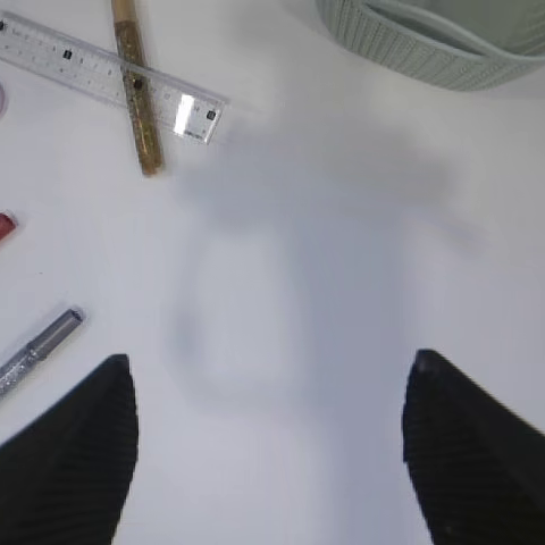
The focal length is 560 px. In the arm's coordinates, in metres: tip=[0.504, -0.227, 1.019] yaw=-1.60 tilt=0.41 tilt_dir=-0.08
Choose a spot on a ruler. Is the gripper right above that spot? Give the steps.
Ruler: pixel (189, 110)
Where the gripper would land: (254, 283)
Gap right in the image ≈ -0.040 m
Gap up in the image ≈ 0.108 m
Image right, in the arm's axes = (cos(yaw), sin(yaw)) = (cos(-1.60), sin(-1.60)) = (-0.029, -1.000)
Image up, in the arm's axes = (-sin(yaw), cos(yaw)) = (1.000, -0.029)
Move = gap right × image right + gap up × image up = -0.040 × (-0.029, -1.000) + 0.108 × (1.000, -0.029) = (0.109, 0.037) m
New position = tip + move = (0.504, -0.227) + (0.109, 0.037) = (0.613, -0.190) m
Distance to move = √(0.109² + 0.037²) = 0.115 m
Lined up (within 0.02 m)? 0.115 ≥ 0.02, so no
